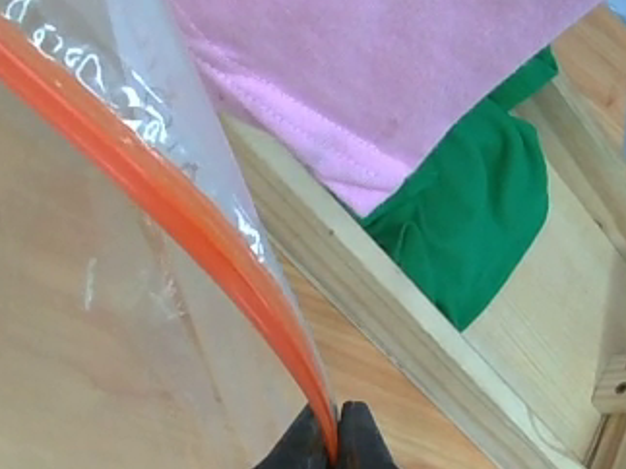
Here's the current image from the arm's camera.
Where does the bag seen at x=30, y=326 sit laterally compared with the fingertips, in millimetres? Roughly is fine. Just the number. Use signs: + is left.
152
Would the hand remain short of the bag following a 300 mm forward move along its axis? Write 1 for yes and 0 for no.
0
